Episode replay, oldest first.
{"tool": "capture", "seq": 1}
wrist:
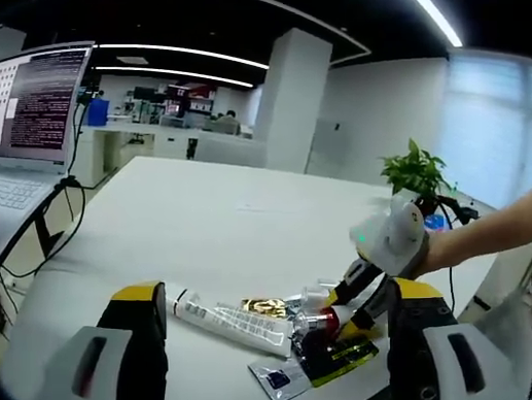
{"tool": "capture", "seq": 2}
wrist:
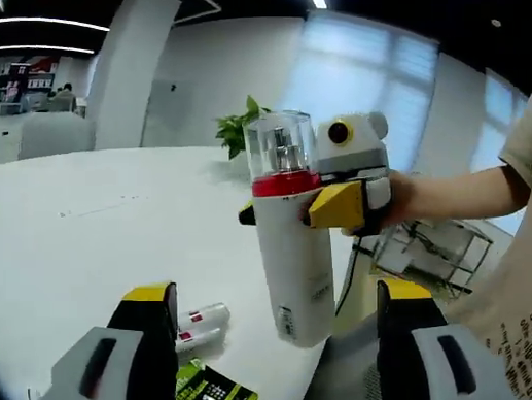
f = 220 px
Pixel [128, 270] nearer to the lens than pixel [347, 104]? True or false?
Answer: true
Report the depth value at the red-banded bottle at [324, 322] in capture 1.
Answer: The depth is 24.6 centimetres.
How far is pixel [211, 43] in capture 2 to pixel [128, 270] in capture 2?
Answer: Roughly 318.9 centimetres.
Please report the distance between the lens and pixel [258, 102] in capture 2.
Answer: Roughly 233.6 centimetres.
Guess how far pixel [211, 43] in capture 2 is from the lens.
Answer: I'd estimate 242.0 centimetres.
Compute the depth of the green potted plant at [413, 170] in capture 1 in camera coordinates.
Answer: I'd say 90.1 centimetres.
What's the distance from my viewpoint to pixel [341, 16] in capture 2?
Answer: Around 171.0 centimetres.
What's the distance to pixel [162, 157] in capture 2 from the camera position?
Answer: Around 97.8 centimetres.
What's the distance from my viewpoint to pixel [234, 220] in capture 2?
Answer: Estimated at 61.1 centimetres.
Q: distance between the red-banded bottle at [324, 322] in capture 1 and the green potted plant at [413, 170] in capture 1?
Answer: That's roughly 97.6 centimetres.
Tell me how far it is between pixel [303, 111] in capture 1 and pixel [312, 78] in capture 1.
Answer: About 50.0 centimetres apart.
